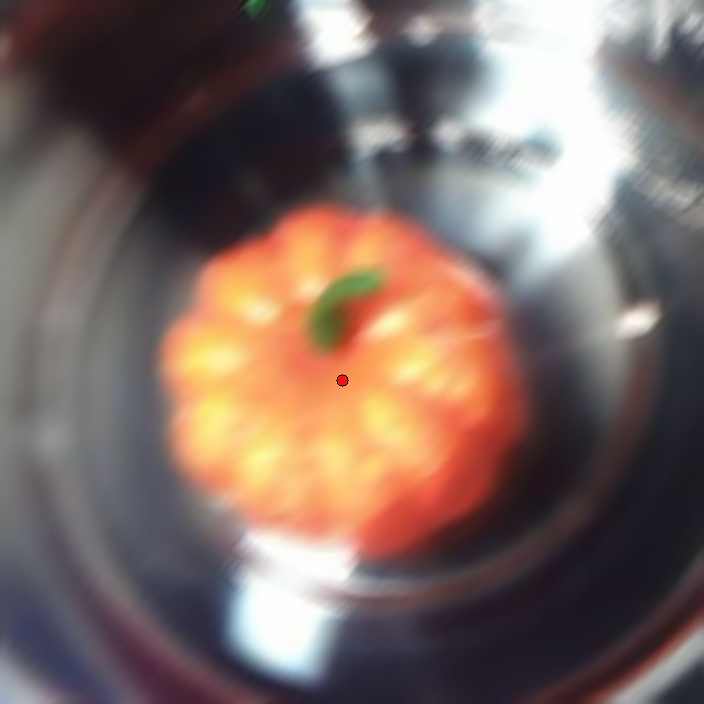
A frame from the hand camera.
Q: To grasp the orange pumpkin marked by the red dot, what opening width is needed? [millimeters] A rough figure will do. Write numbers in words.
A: Ninety-one millimetres
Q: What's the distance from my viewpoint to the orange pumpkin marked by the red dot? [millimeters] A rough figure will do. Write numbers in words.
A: Two hundred eighty millimetres
